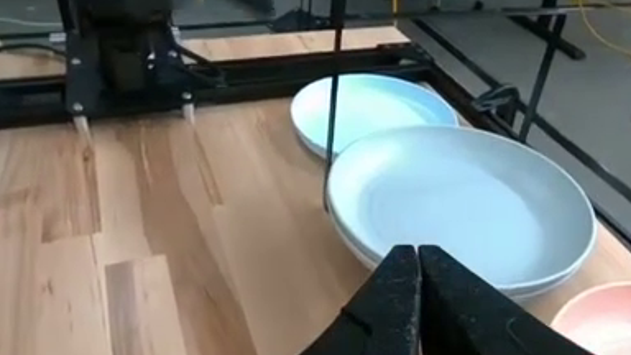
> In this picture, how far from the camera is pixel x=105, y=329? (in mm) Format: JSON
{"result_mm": 378}
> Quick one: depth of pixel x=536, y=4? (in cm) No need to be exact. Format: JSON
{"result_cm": 341}
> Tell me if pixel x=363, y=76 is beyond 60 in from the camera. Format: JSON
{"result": false}
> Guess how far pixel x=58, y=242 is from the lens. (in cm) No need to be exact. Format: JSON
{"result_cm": 44}
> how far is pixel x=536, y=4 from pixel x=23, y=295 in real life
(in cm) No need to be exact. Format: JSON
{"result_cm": 367}
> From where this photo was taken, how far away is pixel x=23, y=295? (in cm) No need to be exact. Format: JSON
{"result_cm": 40}
